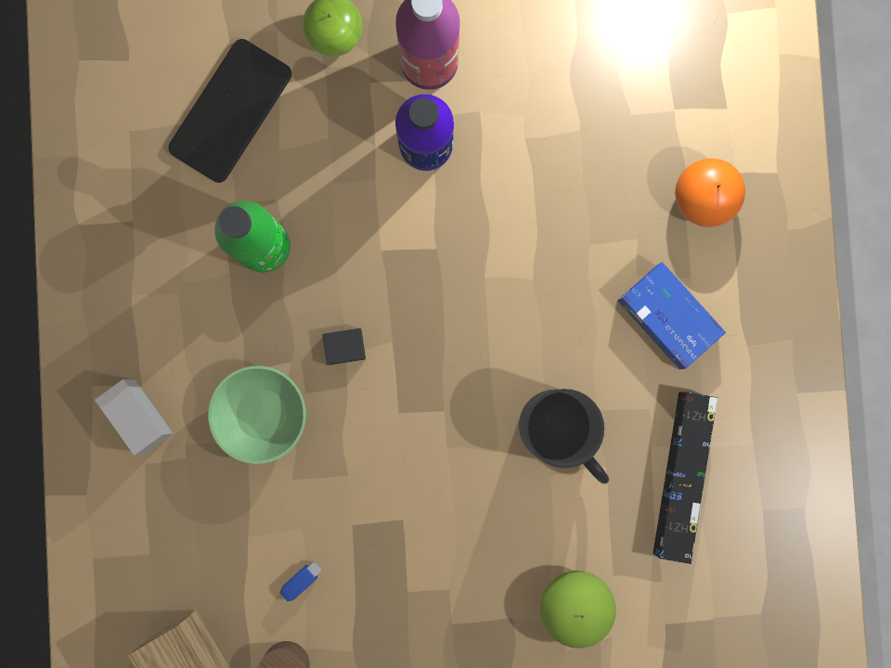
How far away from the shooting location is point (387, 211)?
1.242 meters

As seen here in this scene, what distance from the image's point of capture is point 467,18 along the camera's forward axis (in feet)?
4.118

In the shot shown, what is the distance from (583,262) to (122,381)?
1.740 feet

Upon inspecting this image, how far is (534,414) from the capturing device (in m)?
1.226

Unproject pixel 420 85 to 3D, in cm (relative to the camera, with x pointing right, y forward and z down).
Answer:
(-2.8, 123.9, -28.3)

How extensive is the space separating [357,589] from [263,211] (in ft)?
1.428

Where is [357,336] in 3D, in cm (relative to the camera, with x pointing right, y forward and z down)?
(-9.8, 121.4, 0.3)

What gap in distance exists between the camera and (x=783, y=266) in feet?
4.067

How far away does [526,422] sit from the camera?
44.54 inches

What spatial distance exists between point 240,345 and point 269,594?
28.1cm

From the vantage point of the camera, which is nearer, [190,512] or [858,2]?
[190,512]

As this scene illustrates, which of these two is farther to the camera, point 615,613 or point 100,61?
point 100,61

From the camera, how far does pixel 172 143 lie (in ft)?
4.061

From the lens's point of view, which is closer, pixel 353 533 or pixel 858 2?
pixel 353 533

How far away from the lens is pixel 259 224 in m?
1.095

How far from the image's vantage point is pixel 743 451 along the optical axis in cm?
122.8

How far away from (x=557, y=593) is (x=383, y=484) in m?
0.227
